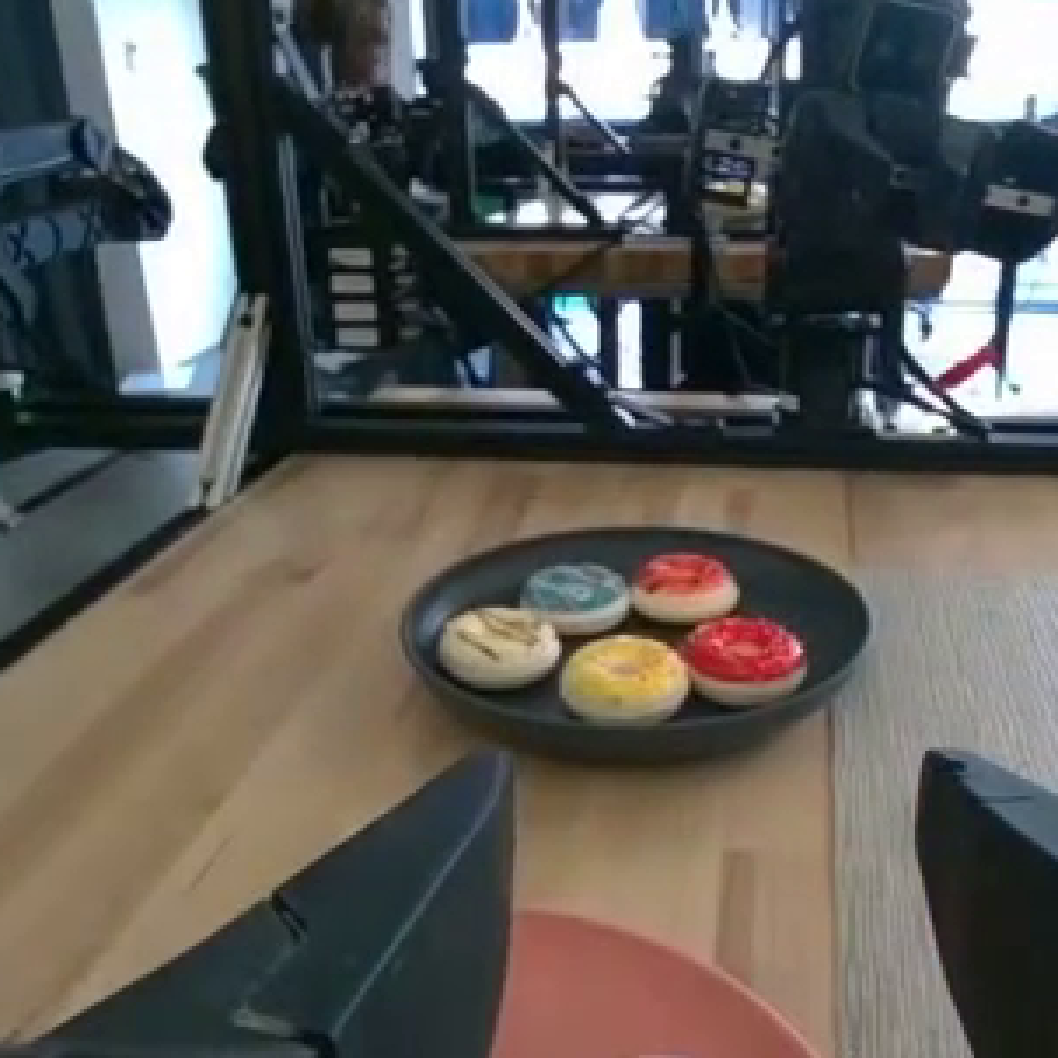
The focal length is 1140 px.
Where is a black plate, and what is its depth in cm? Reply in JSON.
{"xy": [797, 591], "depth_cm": 51.2}
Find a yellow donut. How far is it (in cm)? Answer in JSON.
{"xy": [626, 682], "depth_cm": 42.9}
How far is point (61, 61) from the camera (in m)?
3.266
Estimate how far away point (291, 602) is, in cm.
55.1
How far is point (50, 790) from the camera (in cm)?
40.4
